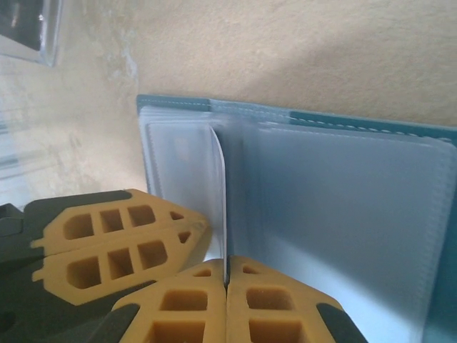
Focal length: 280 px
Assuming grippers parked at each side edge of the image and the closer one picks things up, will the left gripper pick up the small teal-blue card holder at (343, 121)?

No

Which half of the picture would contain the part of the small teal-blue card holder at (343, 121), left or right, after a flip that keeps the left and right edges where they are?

Right

